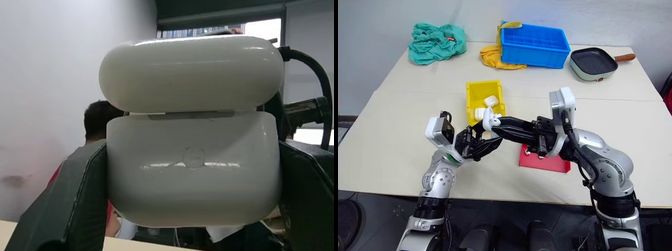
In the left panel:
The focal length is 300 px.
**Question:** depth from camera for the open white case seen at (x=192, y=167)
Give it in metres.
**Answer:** roughly 0.085 m

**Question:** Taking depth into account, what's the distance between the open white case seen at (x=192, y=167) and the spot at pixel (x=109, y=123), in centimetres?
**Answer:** roughly 3.1 cm

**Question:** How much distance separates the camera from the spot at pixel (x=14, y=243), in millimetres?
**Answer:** roughly 59 mm

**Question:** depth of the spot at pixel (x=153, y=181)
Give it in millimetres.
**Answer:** roughly 84 mm

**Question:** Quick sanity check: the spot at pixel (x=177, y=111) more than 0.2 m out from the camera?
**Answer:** no

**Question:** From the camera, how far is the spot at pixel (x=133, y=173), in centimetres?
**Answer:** roughly 8.6 cm

